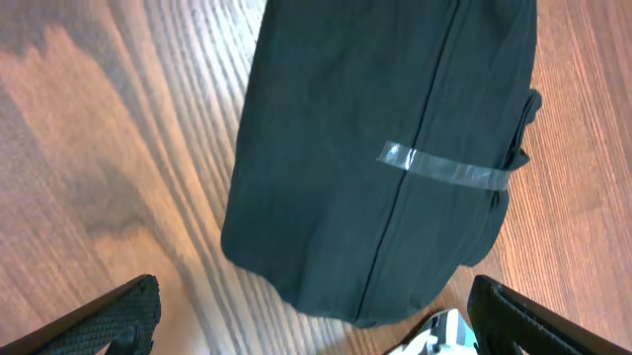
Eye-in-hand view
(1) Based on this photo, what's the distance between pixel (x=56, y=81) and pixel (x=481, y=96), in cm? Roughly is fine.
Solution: 25 centimetres.
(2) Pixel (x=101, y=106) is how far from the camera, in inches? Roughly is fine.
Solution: 8 inches.
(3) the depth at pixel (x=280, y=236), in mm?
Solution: 196 millimetres.
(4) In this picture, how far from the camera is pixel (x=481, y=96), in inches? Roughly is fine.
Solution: 7 inches.
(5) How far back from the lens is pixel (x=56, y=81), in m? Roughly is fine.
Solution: 0.19 metres.
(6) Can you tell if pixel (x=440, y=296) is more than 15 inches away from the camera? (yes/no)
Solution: No.
